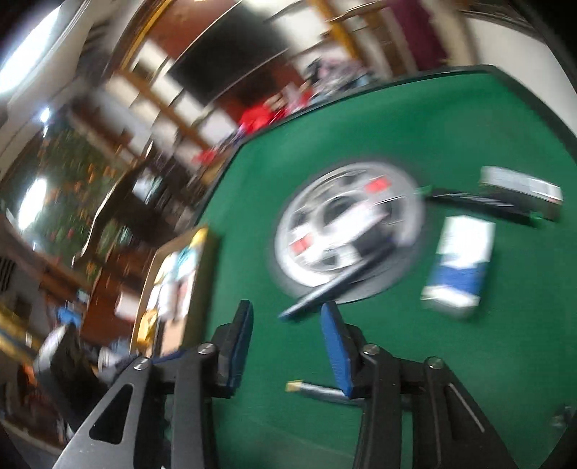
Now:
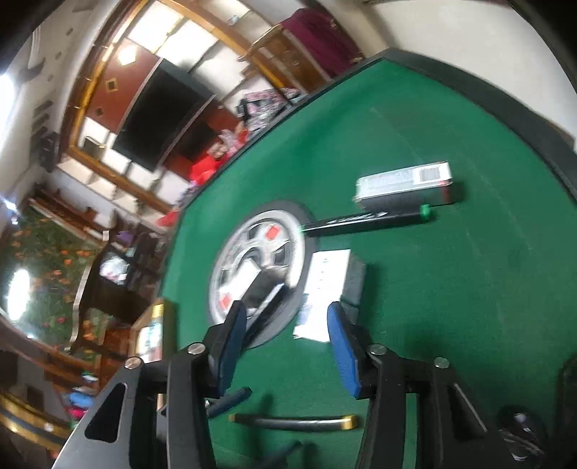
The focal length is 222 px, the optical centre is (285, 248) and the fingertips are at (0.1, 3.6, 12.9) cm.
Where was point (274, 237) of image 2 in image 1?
[380, 190]
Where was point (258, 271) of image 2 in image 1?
[376, 218]
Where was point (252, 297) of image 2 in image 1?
[361, 244]
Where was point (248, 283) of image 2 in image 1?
[358, 228]
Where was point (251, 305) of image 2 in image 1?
[353, 253]
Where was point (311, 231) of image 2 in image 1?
[436, 197]
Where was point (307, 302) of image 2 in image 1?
[441, 263]
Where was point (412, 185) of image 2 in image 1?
[530, 190]
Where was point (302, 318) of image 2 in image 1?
[434, 278]
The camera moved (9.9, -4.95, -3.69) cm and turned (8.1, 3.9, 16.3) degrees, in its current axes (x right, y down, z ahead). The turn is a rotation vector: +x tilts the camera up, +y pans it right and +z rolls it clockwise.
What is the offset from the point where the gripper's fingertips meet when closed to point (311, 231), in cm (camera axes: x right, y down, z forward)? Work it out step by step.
In image 1: (436, 197)
Lens distortion: too large to triangulate
Depth by eye ≈ 26.0 cm
Right of the camera = (x - centre x) * depth / focal length = (311 - 285) * 26.0 / 222 = 3.0 cm
Down from the camera = (y - centre y) * depth / focal length = (231 - 248) * 26.0 / 222 = -2.0 cm
From the fingertips = (right, down, depth) - fingertips = (3.0, -2.0, 26.0) - (0.1, 3.6, 12.9) = (2.9, -5.6, 13.1) cm
If I closed now, would that point be between the fingertips? no
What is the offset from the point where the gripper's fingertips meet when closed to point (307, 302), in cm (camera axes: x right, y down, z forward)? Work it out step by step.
In image 1: (441, 263)
Lens distortion: too large to triangulate
Depth by eye ≈ 18.6 cm
Right of the camera = (x - centre x) * depth / focal length = (307 - 285) * 18.6 / 222 = 1.8 cm
Down from the camera = (y - centre y) * depth / focal length = (302 - 248) * 18.6 / 222 = 4.5 cm
From the fingertips = (right, down, depth) - fingertips = (1.8, 4.5, 18.6) - (0.1, 3.6, 12.9) = (1.7, 0.9, 5.7) cm
If I closed now, would that point be between the fingertips? no
